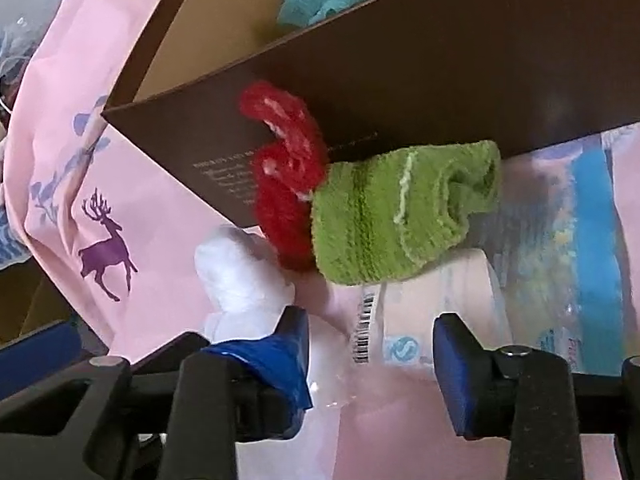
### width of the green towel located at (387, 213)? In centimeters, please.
4.3

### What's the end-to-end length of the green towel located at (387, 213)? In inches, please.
2.7

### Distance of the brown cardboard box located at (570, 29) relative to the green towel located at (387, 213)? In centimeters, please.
8.8

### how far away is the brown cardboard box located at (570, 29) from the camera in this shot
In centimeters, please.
18.6

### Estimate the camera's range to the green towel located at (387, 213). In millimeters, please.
206

